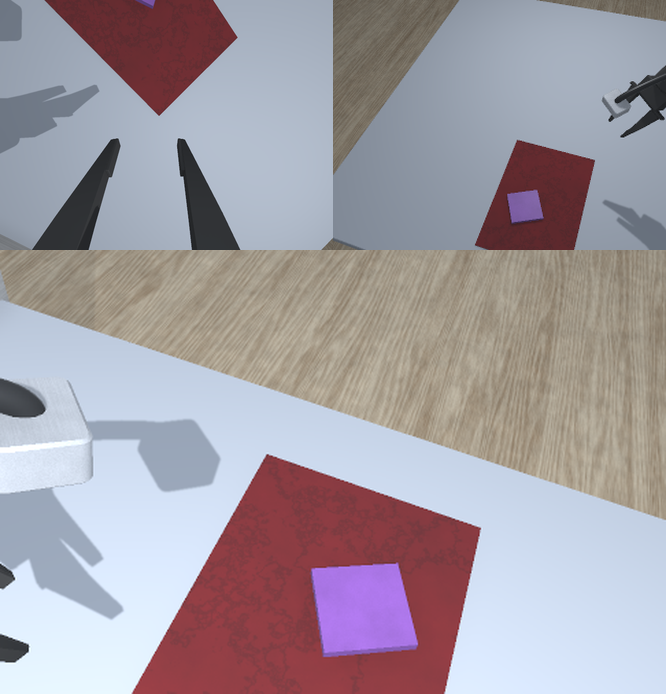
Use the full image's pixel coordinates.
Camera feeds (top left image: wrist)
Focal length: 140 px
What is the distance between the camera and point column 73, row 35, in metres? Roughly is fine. 0.26 m.
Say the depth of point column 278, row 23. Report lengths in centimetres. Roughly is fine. 33 cm.
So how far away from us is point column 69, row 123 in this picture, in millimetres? 281 mm.
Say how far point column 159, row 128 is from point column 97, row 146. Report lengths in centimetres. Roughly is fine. 14 cm.
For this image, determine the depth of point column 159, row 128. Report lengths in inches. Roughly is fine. 12 in.
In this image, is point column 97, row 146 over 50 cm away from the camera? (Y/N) N.
